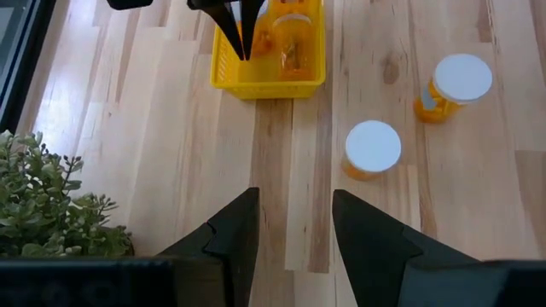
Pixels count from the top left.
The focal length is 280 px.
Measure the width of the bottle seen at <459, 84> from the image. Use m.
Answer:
0.042 m
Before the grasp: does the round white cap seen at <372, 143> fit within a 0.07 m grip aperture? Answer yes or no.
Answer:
yes
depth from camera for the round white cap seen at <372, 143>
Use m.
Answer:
0.233 m
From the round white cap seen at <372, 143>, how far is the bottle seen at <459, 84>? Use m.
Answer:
0.092 m
